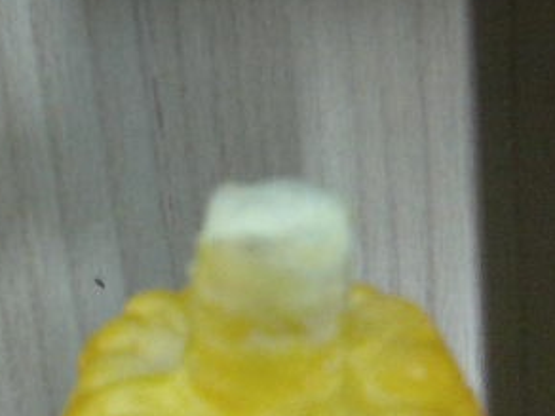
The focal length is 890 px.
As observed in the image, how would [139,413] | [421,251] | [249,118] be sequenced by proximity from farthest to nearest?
1. [421,251]
2. [249,118]
3. [139,413]

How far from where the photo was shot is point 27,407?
25.2cm

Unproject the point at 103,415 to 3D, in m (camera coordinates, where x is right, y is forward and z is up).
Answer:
(-0.022, 0.114, -0.026)

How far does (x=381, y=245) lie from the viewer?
26.1 cm

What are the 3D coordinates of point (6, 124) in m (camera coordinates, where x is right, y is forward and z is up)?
(-0.071, 0.228, 0.022)

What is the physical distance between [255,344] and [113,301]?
0.137m

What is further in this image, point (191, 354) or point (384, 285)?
point (384, 285)

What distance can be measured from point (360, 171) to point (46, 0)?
0.098 m

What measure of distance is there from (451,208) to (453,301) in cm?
2.8

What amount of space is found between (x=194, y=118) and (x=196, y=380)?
131 mm

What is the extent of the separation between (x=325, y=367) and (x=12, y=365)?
0.152 metres

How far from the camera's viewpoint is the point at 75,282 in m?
0.245

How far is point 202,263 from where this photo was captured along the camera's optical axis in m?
0.124

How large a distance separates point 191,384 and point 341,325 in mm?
22

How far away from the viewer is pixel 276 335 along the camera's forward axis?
0.120 meters

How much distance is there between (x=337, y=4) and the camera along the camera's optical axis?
237mm

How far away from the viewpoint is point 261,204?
129mm

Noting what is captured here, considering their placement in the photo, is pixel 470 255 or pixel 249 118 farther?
pixel 470 255

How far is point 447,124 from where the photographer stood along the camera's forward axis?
0.833ft

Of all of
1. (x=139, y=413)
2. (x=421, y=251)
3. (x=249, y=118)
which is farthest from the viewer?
(x=421, y=251)

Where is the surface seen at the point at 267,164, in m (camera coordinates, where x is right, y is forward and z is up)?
(-0.003, 0.246, 0.012)

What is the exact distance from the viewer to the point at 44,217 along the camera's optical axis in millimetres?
238
